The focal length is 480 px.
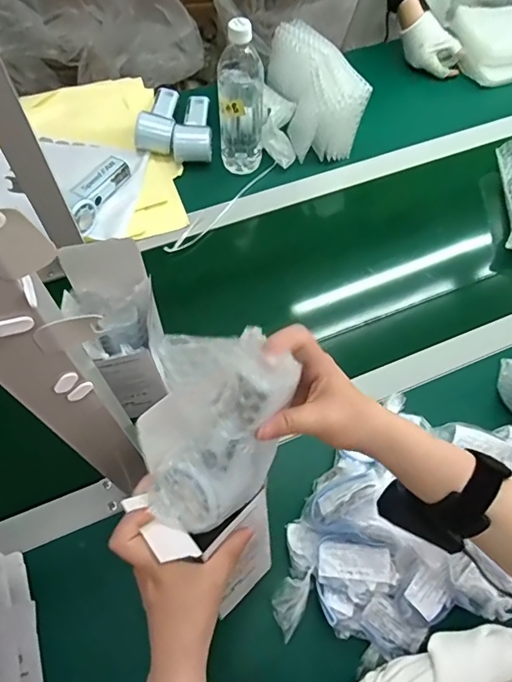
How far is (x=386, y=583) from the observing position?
46.6 cm

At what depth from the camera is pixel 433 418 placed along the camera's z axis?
712mm

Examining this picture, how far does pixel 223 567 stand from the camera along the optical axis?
36.0 cm

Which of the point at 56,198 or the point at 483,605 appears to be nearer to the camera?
the point at 483,605

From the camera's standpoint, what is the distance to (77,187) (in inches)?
27.83

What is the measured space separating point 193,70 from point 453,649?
153.3cm

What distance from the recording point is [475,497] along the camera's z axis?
1.111 ft

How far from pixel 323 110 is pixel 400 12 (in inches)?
14.07

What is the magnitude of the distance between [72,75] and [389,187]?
3.857 feet

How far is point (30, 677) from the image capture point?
1.444ft

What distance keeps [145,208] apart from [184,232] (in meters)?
0.08

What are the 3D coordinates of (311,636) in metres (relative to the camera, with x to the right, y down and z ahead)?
(0.055, 0.294, 0.472)

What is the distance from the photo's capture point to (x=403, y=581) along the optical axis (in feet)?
1.53

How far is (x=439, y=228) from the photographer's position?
101.1 centimetres

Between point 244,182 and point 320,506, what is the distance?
52.8 centimetres

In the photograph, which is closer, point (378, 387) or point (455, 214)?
point (378, 387)

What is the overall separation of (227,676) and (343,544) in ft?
0.53

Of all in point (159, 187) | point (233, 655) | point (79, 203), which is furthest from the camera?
point (159, 187)

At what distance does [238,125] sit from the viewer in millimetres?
720

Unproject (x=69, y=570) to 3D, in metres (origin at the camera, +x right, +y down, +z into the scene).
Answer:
(-0.206, 0.254, 0.526)

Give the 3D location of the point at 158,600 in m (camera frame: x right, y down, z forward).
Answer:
(-0.069, 0.185, 0.339)

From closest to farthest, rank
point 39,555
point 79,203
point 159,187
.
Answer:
point 39,555
point 79,203
point 159,187

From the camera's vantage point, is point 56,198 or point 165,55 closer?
point 56,198
